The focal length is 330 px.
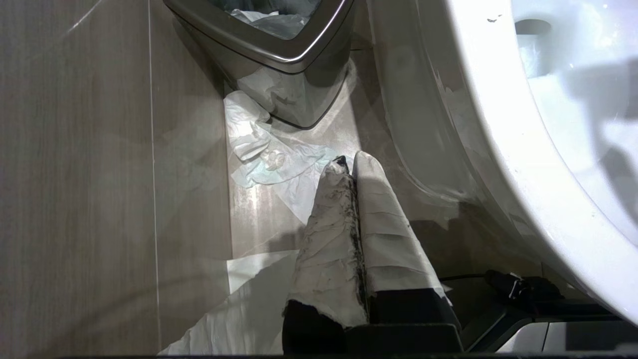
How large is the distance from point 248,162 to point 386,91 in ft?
1.075

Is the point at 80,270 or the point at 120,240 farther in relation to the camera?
the point at 120,240

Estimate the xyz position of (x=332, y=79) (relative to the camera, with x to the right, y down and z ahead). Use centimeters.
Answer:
(2.2, -18.4, 57.6)

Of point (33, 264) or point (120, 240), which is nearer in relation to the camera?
point (33, 264)

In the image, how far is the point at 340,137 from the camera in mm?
688

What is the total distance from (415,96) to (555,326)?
1.441ft

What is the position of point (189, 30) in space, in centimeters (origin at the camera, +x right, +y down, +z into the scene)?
(-16.8, -19.9, 41.9)

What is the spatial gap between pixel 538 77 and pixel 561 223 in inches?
11.62

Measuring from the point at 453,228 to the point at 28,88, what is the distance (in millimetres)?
658

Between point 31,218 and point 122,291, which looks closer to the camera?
point 31,218

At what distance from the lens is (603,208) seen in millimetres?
357

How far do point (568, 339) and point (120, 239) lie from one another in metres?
0.521

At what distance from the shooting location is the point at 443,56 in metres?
0.267

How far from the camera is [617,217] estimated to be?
351 millimetres

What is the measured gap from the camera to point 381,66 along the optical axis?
0.698 metres

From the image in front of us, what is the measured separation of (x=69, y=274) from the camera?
25.8 centimetres

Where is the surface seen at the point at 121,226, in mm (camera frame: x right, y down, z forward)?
(-200, 44, 326)

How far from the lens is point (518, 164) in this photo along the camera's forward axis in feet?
0.774

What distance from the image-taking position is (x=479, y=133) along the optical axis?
0.806ft

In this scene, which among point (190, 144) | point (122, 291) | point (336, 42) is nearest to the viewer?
point (122, 291)

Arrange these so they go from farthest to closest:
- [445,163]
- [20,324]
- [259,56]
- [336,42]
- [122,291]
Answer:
[445,163]
[336,42]
[259,56]
[122,291]
[20,324]

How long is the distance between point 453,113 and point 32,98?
1.069ft

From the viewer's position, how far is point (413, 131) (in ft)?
2.135
